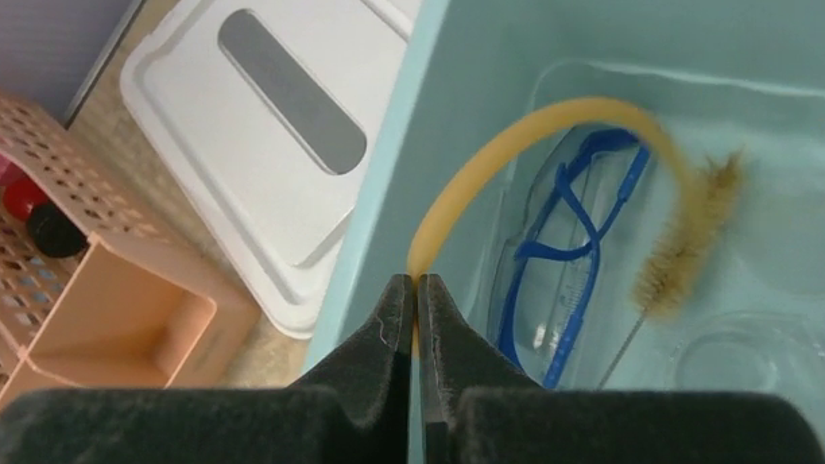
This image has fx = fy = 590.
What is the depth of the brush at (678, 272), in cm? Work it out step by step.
Real span ≈ 2.4 cm
Edge pixels: (647, 257), (696, 282)
Span in pixels = √((696 - 647)² + (282 - 257)²) = 55 px
Distance = focal length · real span / span in pixels = 590 · 2.4 / 55 = 25.7 cm
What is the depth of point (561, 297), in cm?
31.2
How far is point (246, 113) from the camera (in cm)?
40.3
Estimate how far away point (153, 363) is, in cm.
40.6
